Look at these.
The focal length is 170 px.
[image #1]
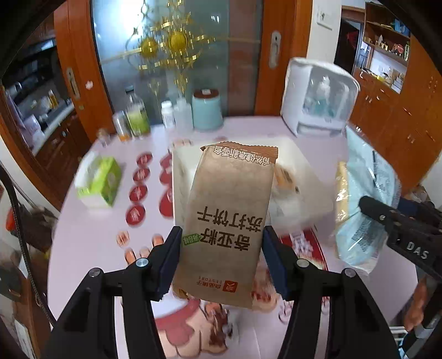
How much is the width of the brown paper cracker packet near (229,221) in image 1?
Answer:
53 millimetres
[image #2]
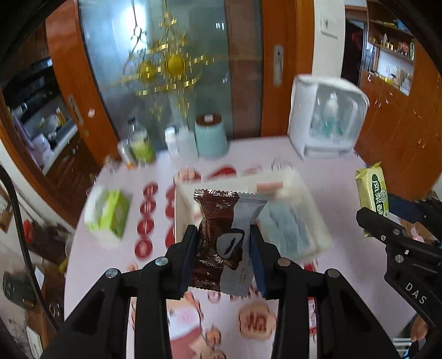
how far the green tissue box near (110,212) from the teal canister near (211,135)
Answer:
389 millimetres
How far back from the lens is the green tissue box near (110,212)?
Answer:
395 millimetres
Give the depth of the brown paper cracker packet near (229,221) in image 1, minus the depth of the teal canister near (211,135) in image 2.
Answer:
-425 millimetres
